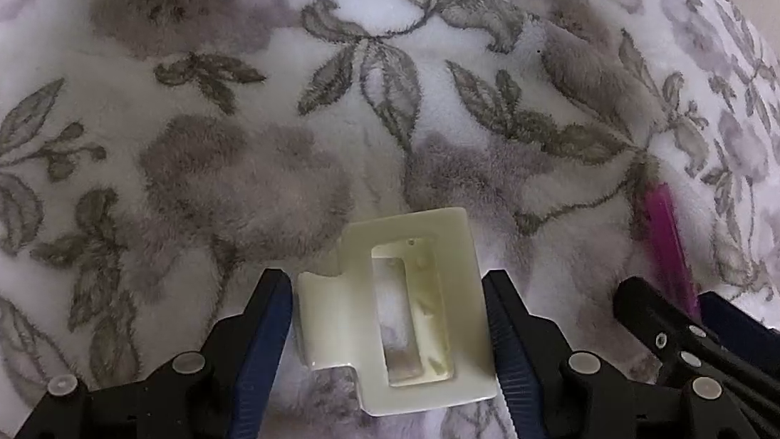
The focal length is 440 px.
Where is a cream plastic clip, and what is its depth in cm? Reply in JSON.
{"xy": [412, 262], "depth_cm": 10.5}
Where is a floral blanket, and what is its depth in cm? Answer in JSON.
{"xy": [159, 5], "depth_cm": 13.4}
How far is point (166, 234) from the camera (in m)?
0.12
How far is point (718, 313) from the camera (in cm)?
14.5
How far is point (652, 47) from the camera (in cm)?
20.3
